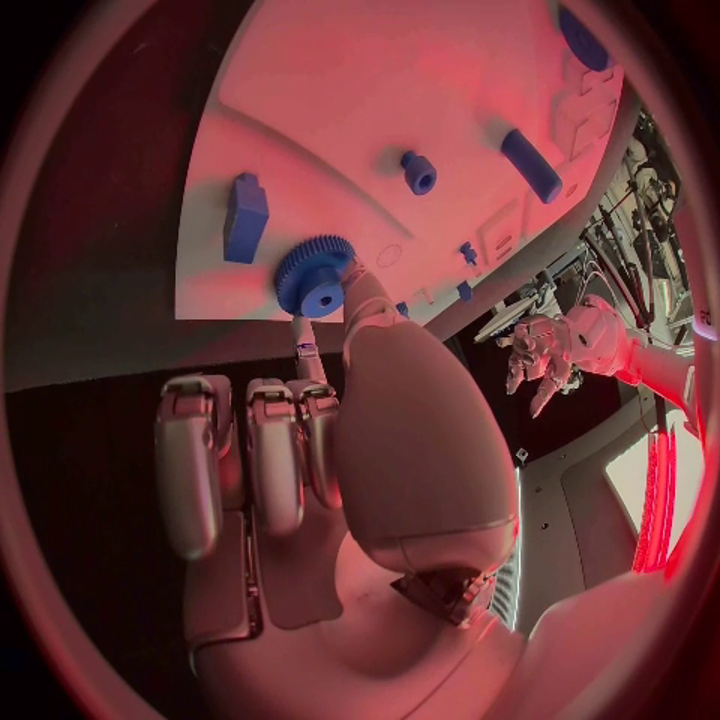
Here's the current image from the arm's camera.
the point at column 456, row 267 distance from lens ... 226 mm.
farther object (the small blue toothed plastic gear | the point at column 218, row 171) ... The small blue toothed plastic gear.
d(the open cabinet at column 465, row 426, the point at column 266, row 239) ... Open cabinet not found.
